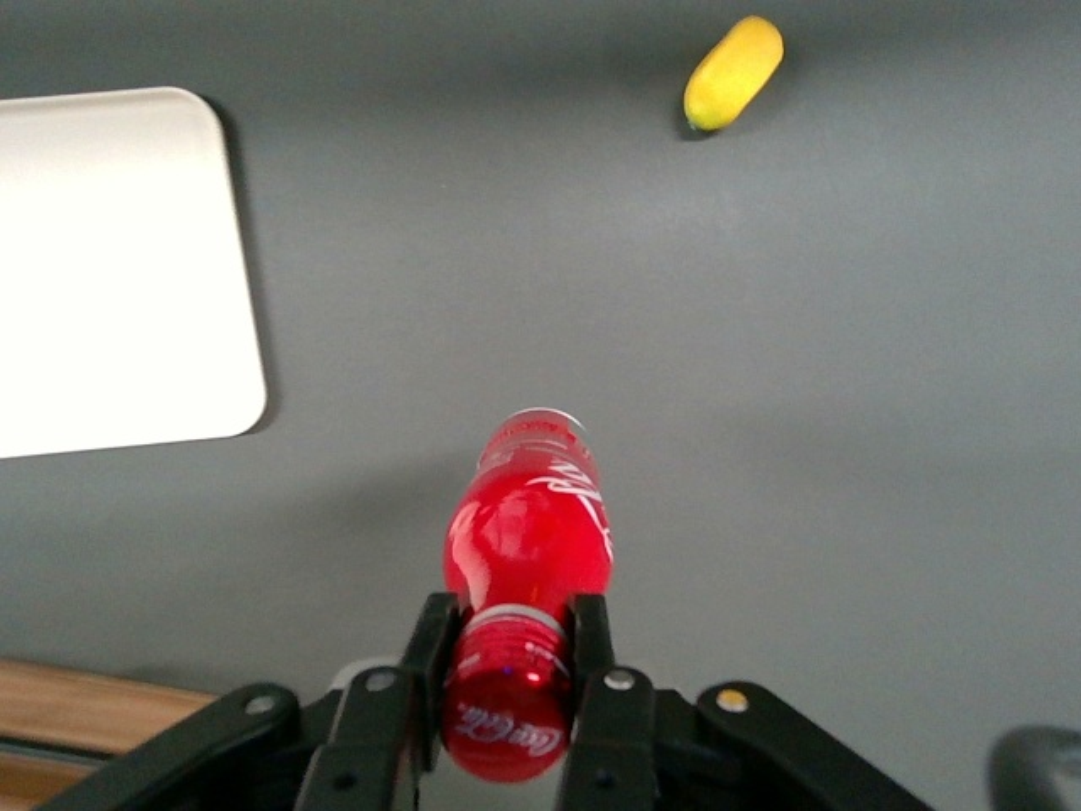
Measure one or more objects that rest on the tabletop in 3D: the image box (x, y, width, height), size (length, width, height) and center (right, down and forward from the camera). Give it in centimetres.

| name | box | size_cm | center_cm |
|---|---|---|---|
| yellow plastic fruit | [684, 17, 100, 115] | [8.1, 4.3, 4.4] | [13.7, -23.8, 46.9] |

